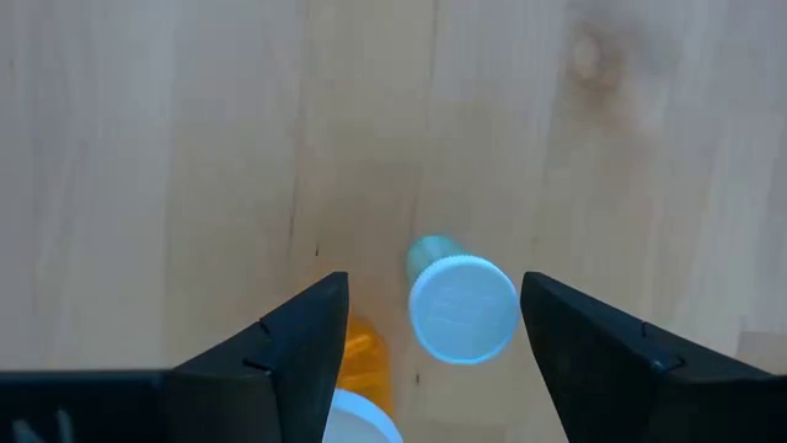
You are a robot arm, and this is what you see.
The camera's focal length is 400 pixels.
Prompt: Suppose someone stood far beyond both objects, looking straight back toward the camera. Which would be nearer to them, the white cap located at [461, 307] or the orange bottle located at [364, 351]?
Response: The orange bottle

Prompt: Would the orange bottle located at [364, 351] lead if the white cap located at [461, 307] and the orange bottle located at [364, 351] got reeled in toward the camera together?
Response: No

